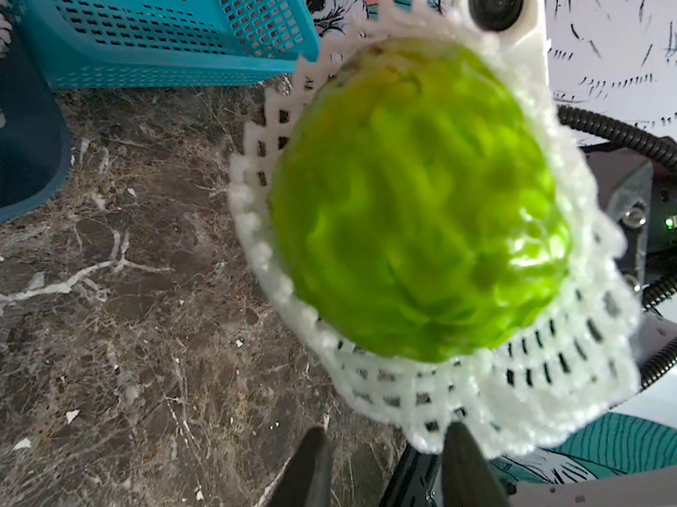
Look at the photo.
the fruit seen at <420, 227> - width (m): 0.06
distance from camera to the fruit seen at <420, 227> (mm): 86
